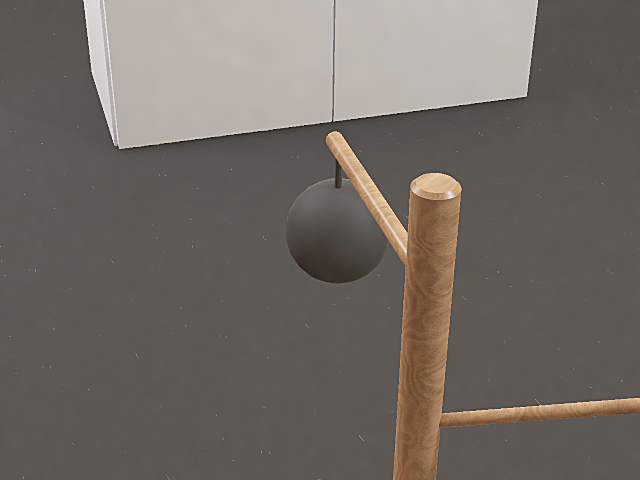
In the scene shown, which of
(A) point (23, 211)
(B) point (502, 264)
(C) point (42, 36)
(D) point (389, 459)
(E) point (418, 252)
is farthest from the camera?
(C) point (42, 36)

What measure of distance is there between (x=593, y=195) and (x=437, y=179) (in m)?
0.768

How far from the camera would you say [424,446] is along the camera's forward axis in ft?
1.626

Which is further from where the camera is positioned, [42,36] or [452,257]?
[42,36]

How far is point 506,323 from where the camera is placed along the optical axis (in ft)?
3.186

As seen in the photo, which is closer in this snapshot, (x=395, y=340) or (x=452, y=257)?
(x=452, y=257)

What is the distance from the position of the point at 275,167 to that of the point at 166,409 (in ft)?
1.340

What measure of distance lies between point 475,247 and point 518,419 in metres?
0.600

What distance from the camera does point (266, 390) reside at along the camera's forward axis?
2.926 ft

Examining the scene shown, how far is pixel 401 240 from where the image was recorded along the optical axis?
478mm

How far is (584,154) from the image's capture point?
124.2cm

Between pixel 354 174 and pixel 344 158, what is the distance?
0.049 feet

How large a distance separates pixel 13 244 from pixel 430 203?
2.406 ft

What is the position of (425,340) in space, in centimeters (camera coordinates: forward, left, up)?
(46.3, -4.5, -4.3)

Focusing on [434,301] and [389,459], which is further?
[389,459]

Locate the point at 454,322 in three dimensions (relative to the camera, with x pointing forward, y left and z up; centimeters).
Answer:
(97.2, -11.9, -7.3)

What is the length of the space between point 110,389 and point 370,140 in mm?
500

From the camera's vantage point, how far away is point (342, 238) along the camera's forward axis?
0.551 m

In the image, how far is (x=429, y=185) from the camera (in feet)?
1.416

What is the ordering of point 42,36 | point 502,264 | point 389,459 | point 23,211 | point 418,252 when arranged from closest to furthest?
point 418,252, point 389,459, point 502,264, point 23,211, point 42,36

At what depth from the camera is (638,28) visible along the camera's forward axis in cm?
156.8

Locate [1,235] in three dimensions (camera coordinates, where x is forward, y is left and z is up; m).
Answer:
(1.088, 0.317, 0.004)

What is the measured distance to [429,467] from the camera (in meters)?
0.505
